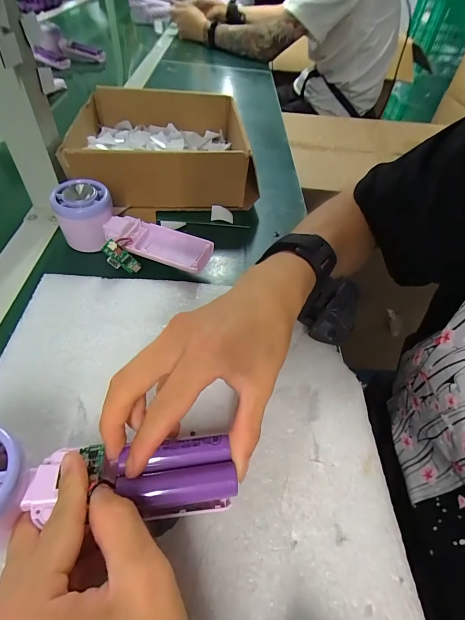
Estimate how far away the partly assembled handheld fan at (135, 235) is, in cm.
32.5
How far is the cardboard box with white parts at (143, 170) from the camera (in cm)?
44.1
